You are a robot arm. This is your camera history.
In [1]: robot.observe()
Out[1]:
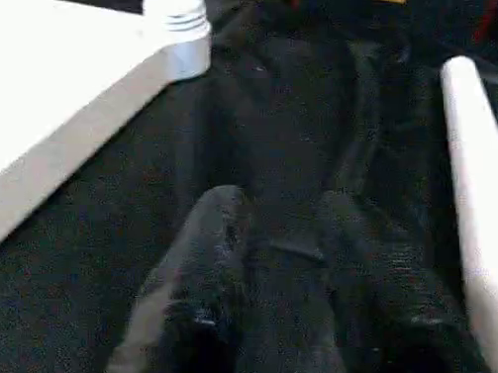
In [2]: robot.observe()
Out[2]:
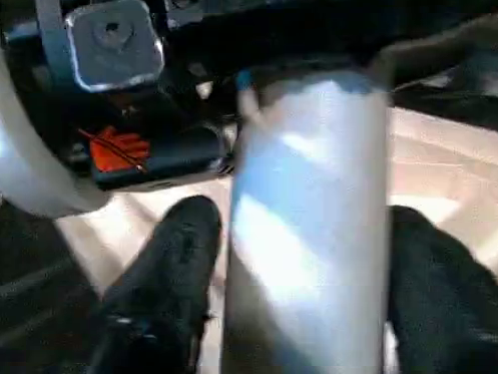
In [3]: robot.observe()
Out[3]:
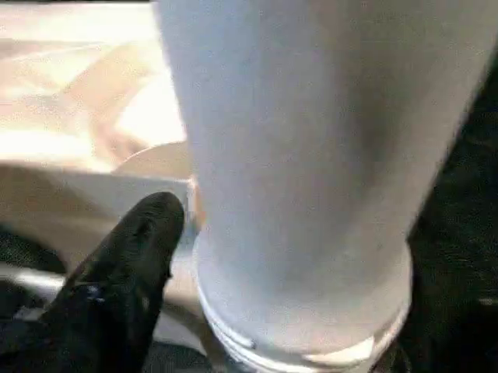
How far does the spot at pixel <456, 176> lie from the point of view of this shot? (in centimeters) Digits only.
19
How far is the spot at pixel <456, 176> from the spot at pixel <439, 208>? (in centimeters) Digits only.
3
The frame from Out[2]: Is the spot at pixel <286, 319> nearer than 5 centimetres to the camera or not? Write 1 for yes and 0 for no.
0
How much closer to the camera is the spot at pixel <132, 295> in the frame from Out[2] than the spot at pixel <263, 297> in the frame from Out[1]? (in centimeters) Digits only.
12
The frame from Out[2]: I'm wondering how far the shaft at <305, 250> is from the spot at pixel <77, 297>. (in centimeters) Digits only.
31
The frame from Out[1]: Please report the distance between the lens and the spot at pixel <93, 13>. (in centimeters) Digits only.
36
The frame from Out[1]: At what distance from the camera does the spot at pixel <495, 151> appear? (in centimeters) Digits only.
22
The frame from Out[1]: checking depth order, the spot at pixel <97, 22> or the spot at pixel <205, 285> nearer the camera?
spot at pixel <205, 285>
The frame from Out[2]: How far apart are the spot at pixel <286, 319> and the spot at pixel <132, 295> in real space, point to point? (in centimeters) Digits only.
3
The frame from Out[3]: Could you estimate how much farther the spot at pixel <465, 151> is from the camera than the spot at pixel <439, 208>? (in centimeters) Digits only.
4
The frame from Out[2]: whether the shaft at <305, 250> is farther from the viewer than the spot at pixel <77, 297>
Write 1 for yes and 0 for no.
0
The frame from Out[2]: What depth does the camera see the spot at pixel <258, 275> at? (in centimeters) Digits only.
9
